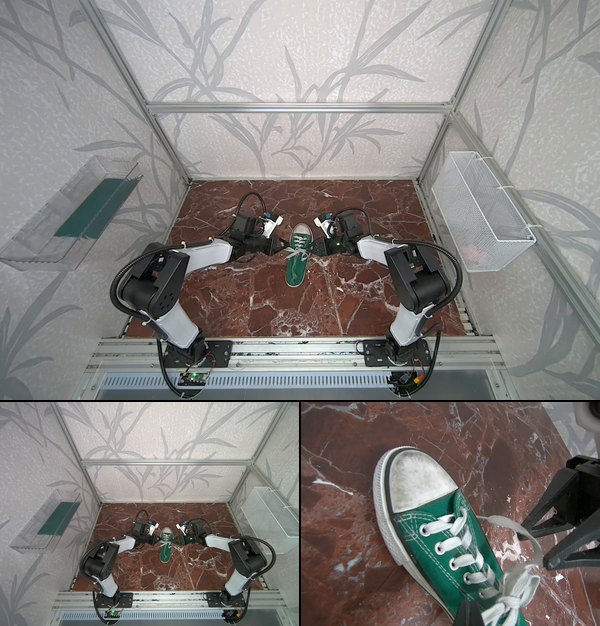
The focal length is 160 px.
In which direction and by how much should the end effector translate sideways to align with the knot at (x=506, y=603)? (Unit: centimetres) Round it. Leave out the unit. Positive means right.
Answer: 3
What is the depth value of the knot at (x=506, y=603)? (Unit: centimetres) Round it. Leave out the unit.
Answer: 12
